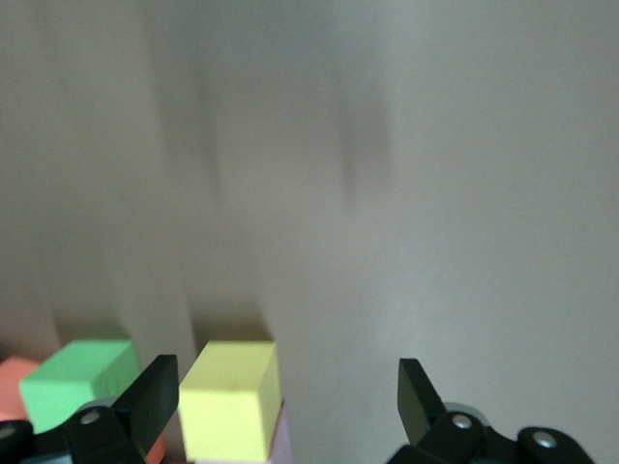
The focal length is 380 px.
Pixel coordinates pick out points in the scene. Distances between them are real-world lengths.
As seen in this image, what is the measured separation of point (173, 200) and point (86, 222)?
7.9cm

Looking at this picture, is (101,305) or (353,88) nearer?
(353,88)

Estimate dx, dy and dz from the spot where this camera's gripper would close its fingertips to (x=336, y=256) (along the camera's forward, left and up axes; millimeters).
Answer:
(123, -28, 47)

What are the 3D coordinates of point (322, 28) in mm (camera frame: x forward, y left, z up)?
(249, -7, 139)

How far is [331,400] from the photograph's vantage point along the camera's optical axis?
12.58 inches

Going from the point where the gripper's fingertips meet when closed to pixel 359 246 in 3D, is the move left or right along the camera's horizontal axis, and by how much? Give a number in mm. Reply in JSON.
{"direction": "right", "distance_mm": 46}

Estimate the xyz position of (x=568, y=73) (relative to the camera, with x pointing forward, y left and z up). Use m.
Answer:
(0.241, -0.166, 0.105)

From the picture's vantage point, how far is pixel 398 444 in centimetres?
32.3

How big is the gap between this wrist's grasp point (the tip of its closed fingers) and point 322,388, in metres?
0.168

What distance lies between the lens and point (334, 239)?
28.4 centimetres

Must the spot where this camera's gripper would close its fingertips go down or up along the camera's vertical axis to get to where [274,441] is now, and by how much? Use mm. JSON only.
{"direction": "down", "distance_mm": 94}

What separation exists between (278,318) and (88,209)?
0.176 m

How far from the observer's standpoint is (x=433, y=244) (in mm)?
277

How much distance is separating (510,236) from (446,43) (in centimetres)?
14.1

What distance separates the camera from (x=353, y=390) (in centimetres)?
31.5

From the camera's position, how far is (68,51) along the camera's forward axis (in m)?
0.271

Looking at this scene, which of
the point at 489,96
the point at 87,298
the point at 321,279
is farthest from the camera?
the point at 87,298

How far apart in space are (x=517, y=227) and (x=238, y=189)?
206mm

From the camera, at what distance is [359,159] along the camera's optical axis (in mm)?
268

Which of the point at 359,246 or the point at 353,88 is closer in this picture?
the point at 353,88

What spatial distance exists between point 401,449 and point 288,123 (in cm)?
22.5

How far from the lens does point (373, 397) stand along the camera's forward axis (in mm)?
315

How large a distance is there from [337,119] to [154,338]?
0.238m

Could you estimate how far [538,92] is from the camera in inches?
9.65

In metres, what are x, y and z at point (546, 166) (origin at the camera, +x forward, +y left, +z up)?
(0.256, -0.161, 0.048)

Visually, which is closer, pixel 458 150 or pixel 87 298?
pixel 458 150

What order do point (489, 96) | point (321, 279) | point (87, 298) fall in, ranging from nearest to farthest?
point (489, 96), point (321, 279), point (87, 298)
